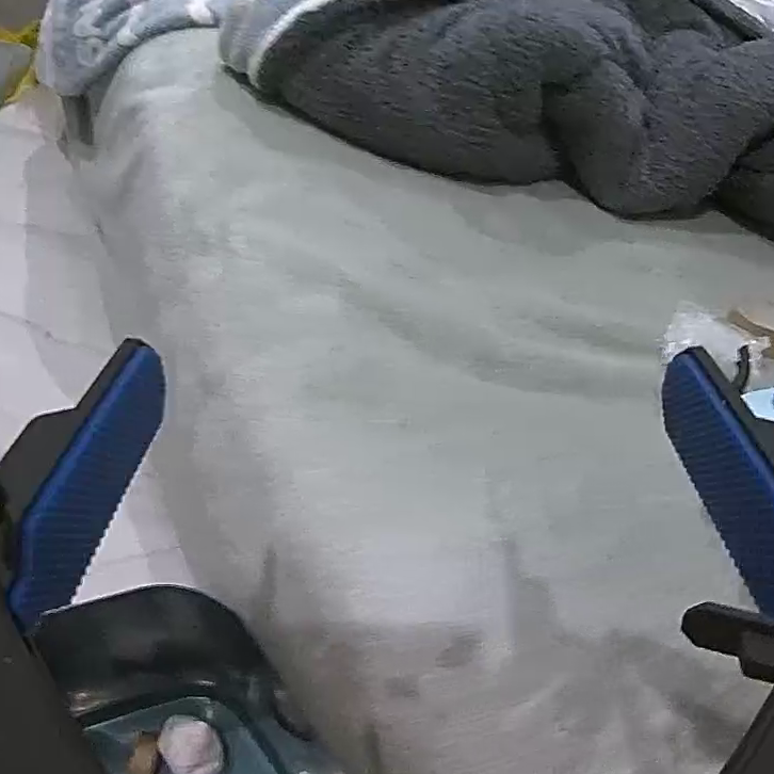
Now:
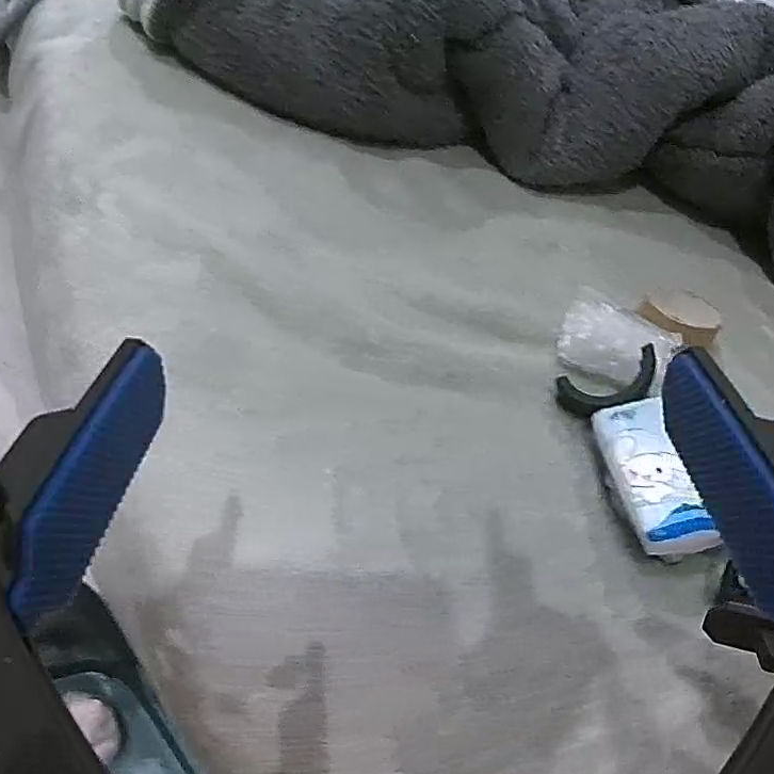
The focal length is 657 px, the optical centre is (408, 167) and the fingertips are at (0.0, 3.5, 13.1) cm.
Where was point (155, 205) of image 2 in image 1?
[287, 243]
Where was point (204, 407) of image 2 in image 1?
[358, 423]
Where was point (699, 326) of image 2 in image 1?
out of view
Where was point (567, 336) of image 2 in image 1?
[671, 343]
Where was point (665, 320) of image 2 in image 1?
[753, 326]
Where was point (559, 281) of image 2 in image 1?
[659, 297]
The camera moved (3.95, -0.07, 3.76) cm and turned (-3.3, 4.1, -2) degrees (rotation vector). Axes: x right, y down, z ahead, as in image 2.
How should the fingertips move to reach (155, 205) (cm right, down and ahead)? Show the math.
Match in image 1: (287, 243)
Lens distortion: too large to triangulate
Depth by eye ≈ 34.3 cm
Right of the camera ≈ -14.0 cm
Down from the camera ≈ 2.1 cm
From the fingertips = (right, down, depth) − fingertips = (-14.0, 2.1, 34.3) − (0.0, 3.5, 13.1) = (-14.0, -1.4, 21.2) cm
Is that point where the fingertips would close? no
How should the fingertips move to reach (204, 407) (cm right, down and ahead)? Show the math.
Match in image 1: (358, 423)
Lens distortion: too large to triangulate
Depth by eye ≈ 25.8 cm
Right of the camera ≈ -8.7 cm
Down from the camera ≈ 10.3 cm
From the fingertips = (right, down, depth) − fingertips = (-8.7, 10.3, 25.8) − (0.0, 3.5, 13.1) = (-8.7, 6.8, 12.7) cm
Is that point where the fingertips would close? no
